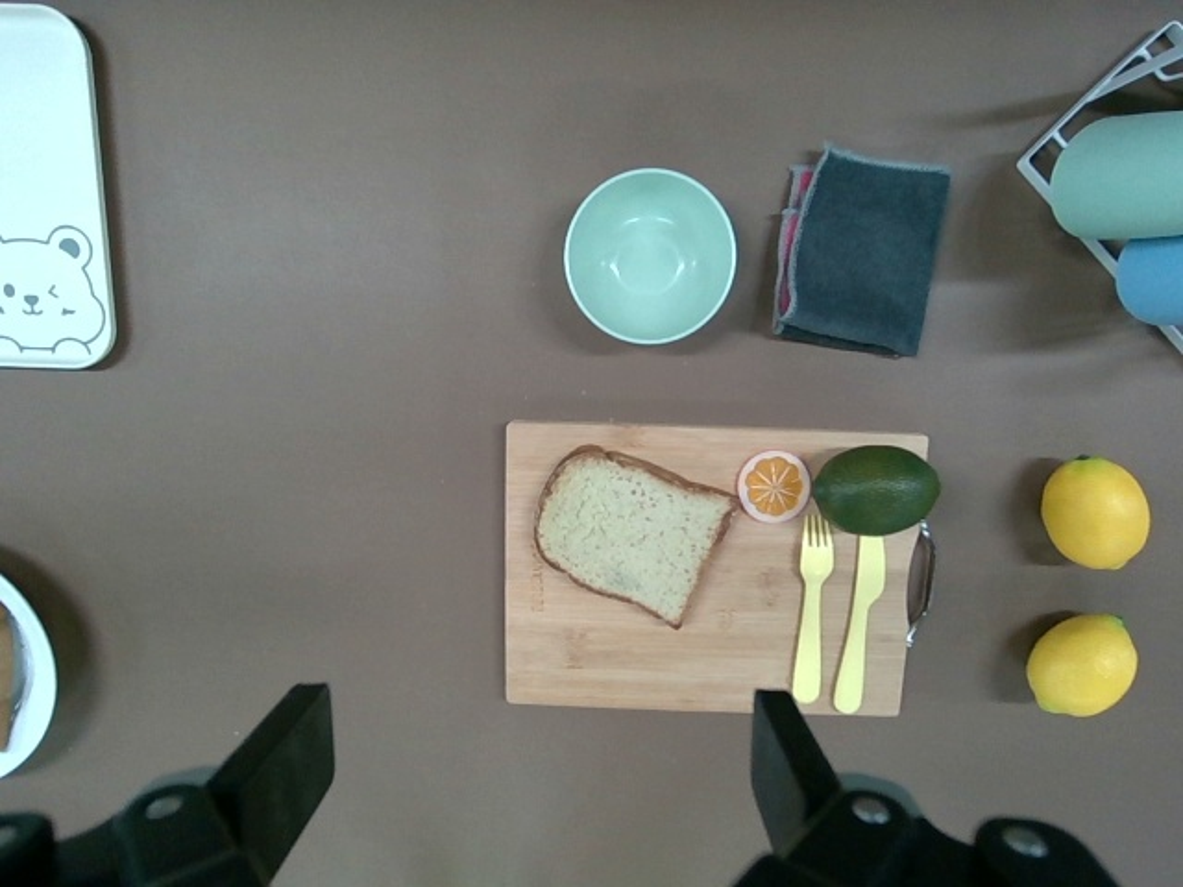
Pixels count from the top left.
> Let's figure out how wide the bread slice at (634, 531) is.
For the bread slice at (634, 531), the width is 13.9 centimetres.
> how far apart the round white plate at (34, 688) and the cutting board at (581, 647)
In the real scene, the round white plate at (34, 688) and the cutting board at (581, 647) are separated by 46.1 centimetres, point to point.
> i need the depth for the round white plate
Looking through the camera, the round white plate is about 59.5 centimetres away.
